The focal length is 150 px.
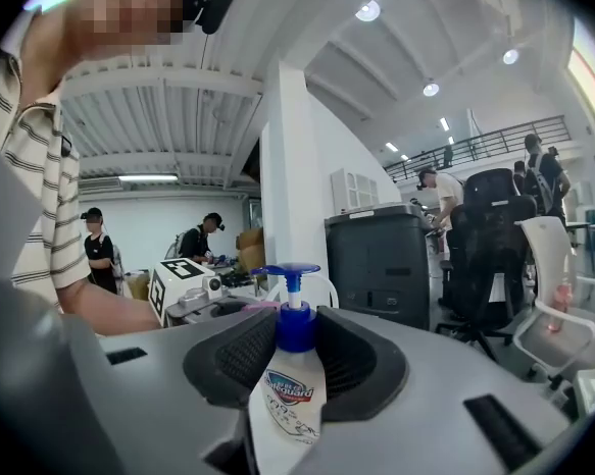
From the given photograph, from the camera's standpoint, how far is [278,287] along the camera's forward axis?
33.4cm

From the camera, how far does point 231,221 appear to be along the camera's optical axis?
12.475 feet

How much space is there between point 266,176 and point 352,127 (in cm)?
462.9

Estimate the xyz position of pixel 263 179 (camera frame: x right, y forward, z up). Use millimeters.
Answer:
(-401, 1738, 686)

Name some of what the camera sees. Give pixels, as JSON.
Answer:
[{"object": "dispenser", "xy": [290, 390]}]

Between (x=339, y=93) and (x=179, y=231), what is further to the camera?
(x=339, y=93)

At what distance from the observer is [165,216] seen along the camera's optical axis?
3028 millimetres

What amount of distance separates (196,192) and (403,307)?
4264mm

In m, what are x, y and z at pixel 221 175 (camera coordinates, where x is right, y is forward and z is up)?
(-1.773, 3.241, 1.441)

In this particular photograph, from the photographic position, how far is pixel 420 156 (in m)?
4.02

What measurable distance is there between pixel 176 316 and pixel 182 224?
13.480 feet

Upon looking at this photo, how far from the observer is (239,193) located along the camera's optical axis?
149.18 inches

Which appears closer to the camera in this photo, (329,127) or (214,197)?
(329,127)

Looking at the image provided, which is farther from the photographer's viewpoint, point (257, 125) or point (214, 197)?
point (214, 197)

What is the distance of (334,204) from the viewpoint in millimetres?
2183

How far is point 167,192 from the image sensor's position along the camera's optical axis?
9.733ft

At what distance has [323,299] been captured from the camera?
2.914 feet

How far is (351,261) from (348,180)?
160.6 centimetres
